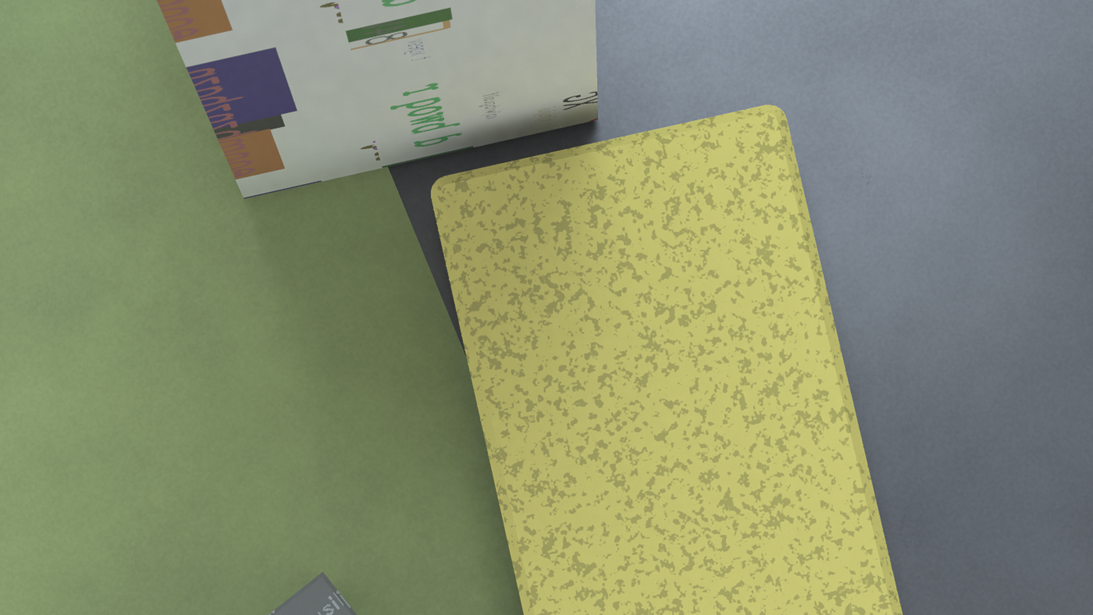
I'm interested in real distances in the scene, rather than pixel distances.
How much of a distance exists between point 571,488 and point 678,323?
0.04 metres

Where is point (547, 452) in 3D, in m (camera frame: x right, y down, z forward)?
(0.000, 0.027, 0.940)

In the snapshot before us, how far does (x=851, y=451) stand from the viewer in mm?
940

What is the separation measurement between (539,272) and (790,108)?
0.07 m

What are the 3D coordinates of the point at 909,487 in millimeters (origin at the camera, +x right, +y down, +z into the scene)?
(70, 35, 965)

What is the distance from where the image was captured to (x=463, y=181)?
94.8 cm

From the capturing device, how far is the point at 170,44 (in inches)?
38.54

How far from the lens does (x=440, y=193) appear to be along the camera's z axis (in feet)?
3.11

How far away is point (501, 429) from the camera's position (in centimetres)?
94.1

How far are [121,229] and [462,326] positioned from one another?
0.246ft

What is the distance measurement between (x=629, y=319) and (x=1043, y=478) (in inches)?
3.49

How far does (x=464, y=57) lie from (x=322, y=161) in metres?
0.07

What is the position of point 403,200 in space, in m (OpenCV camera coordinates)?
(-0.028, -0.021, 0.974)

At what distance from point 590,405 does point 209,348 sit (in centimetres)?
8.0

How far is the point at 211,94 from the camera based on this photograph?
87.0 cm

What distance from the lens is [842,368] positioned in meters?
0.94

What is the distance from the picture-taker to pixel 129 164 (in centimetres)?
97.5

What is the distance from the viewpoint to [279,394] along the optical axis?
96.8 cm
